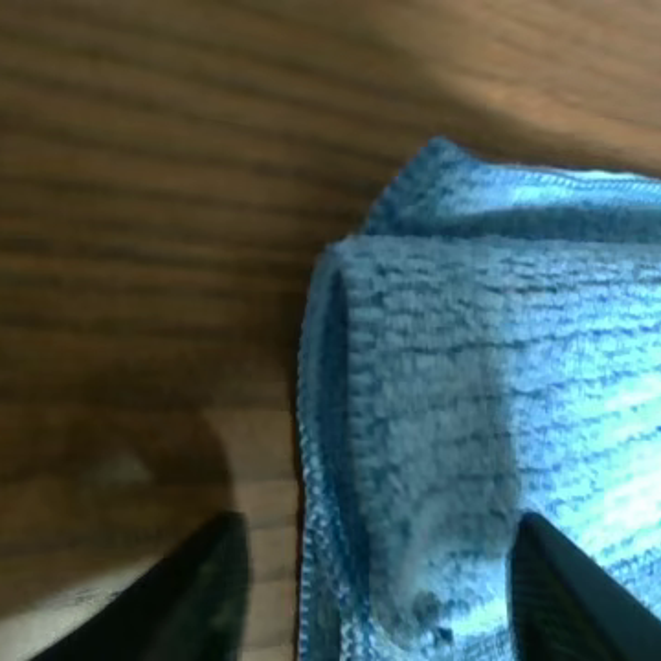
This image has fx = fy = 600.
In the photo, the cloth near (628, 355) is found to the right of the gripper.
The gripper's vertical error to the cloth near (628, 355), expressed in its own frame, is 18 millimeters up.
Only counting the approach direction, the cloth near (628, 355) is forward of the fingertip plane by 30 millimeters.
